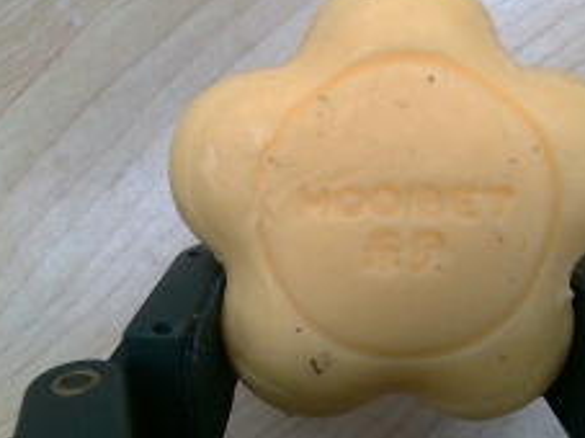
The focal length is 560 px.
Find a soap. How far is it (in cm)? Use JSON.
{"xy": [400, 171], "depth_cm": 6.0}
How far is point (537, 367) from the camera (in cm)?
7.1
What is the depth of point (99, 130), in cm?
12.8
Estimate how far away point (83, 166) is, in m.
0.13
